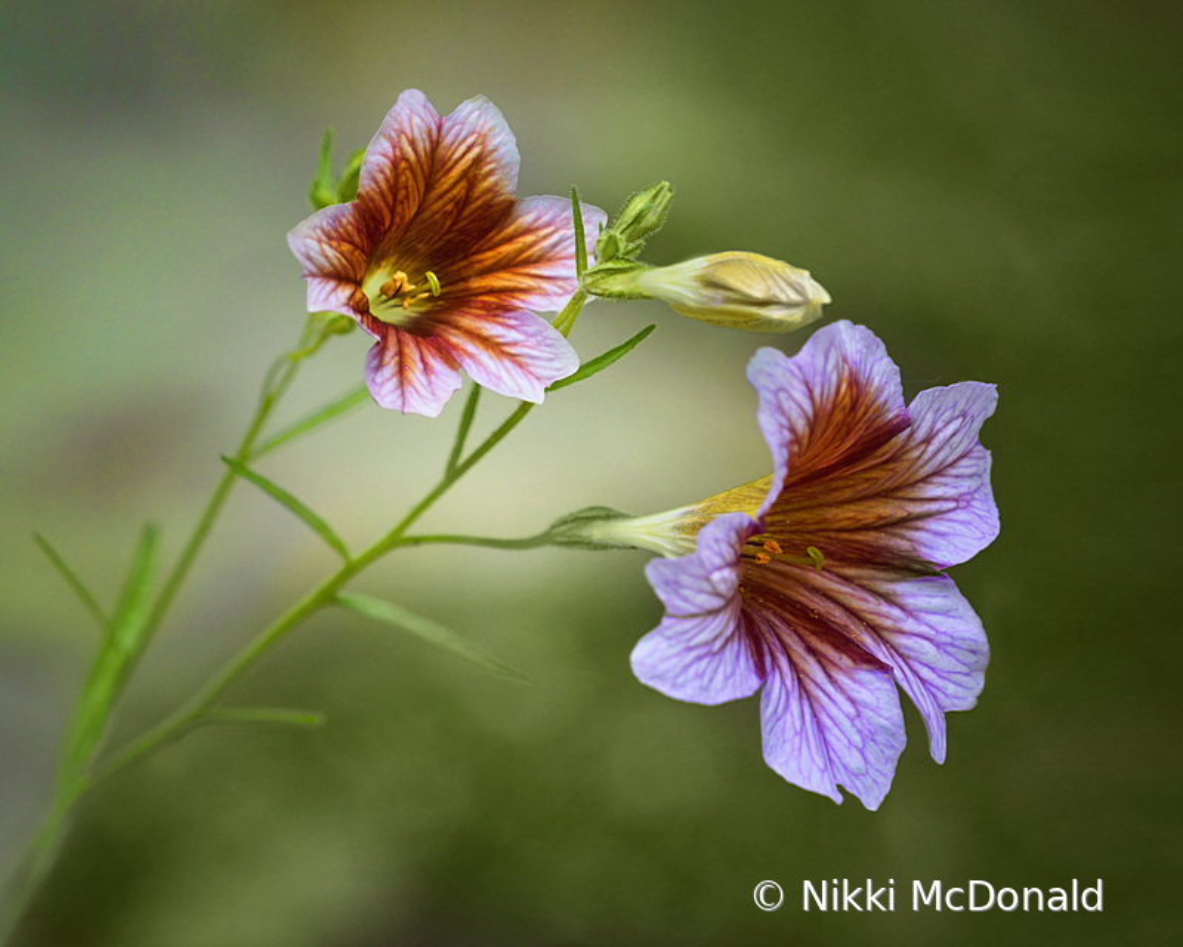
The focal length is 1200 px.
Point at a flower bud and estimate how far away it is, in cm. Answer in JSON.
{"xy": [734, 290], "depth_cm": 14.8}
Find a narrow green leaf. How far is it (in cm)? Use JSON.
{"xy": [113, 657], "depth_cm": 18.6}
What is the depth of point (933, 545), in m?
0.152
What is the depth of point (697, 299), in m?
0.150
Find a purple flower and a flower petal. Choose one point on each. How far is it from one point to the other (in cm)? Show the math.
Purple flower: at (836, 567), depth ≈ 15.5 cm
Flower petal: at (828, 712), depth ≈ 14.4 cm
Gap across the image ≈ 1.7 cm
Depth gap = 15.5 − 14.4 = 1.1 cm
Straight-line distance = √(gap across the image² + depth gap²) = √(1.7² + 1.1²) = 2.0 cm
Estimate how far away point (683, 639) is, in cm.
13.2
